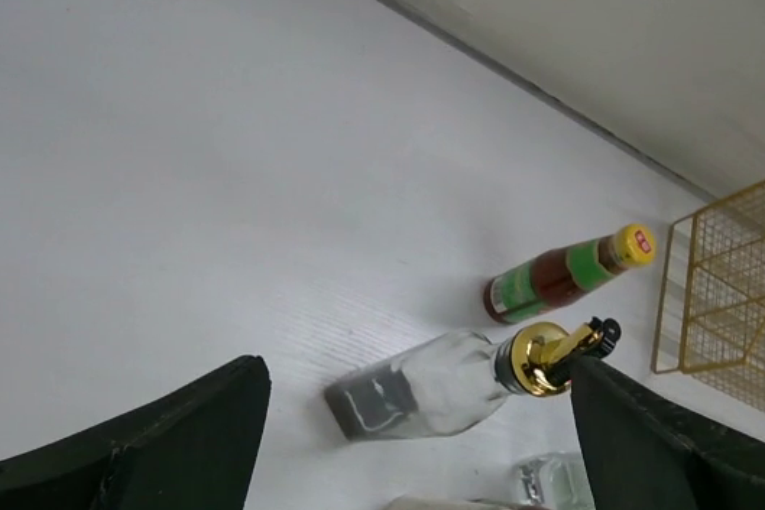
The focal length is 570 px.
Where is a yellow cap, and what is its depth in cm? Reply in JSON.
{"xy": [634, 241], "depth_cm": 42.1}
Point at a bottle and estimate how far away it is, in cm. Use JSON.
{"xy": [560, 276], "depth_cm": 47.8}
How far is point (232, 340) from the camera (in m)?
0.453
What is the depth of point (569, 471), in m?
0.544
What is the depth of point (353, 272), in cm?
51.5
